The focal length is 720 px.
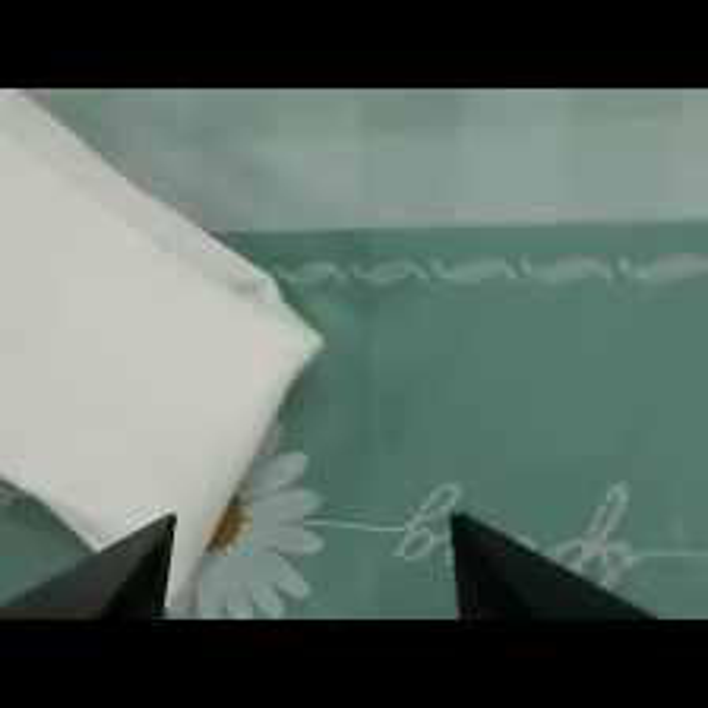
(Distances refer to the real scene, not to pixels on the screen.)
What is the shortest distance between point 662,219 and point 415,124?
10.6 cm

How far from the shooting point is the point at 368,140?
12.46 inches

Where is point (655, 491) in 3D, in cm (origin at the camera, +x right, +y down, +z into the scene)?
(14.2, 4.0, 29.6)

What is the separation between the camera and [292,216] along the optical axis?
0.34 meters

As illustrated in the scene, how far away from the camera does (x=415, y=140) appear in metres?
0.31

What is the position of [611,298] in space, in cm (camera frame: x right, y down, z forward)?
(12.2, -3.8, 29.2)

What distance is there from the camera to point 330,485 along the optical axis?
0.35 m

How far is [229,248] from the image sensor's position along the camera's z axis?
34.9 cm

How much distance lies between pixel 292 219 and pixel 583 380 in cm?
14.7

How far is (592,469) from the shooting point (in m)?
0.30

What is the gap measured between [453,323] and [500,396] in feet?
0.12

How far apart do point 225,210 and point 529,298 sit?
147 millimetres

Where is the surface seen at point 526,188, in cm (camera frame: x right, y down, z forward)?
(9.0, -8.4, 29.7)

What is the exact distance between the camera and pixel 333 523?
1.149 ft

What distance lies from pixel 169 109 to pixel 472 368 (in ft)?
0.62

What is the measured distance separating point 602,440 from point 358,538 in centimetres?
11.9

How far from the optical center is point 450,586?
13.12 inches

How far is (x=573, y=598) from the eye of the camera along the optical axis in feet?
0.46
